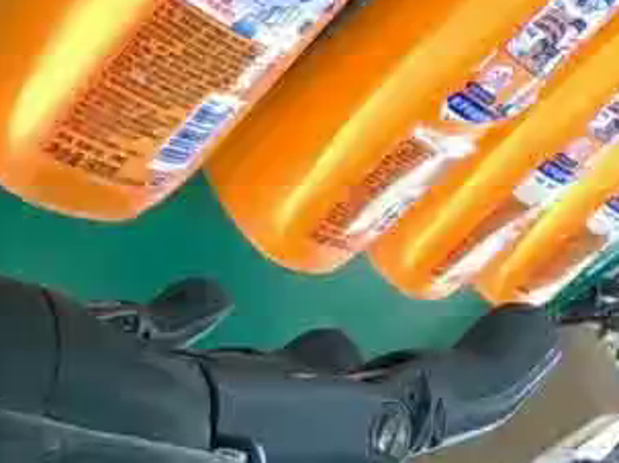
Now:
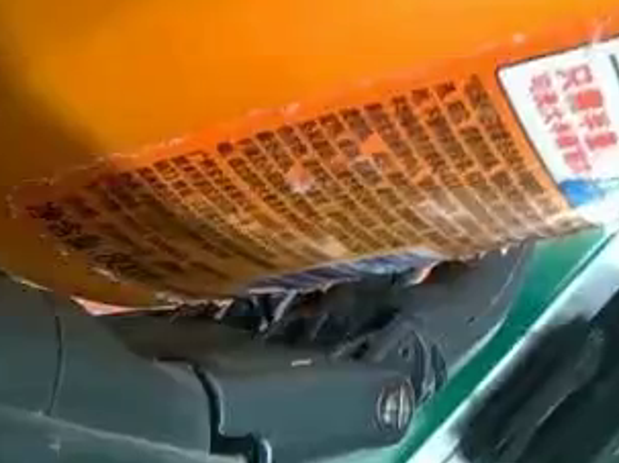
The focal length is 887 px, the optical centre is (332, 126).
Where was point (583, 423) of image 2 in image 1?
out of view
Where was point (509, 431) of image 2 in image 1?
out of view
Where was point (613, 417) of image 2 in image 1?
out of view
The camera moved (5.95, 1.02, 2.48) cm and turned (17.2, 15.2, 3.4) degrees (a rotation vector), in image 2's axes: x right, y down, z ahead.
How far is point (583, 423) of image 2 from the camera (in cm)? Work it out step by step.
In image 1: out of view, so can't triangulate
Depth ≈ 91.2 cm
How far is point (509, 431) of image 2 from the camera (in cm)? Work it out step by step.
In image 1: out of view, so can't triangulate
Depth ≈ 85.5 cm
